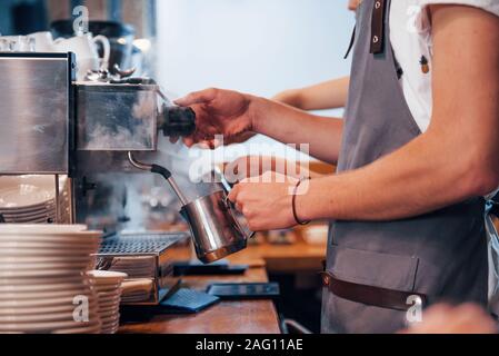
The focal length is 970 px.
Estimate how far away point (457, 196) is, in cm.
141.1
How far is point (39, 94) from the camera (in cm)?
159.7
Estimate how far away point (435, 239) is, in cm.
150.7
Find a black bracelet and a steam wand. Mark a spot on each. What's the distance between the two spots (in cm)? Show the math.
Black bracelet: pixel (295, 203), depth ≈ 153.3 cm
Steam wand: pixel (160, 172), depth ≈ 164.1 cm
Gap across the image ≈ 22.7 cm
Depth gap = 164.1 − 153.3 = 10.8 cm
Straight-line distance = √(gap across the image² + depth gap²) = √(22.7² + 10.8²) = 25.1 cm
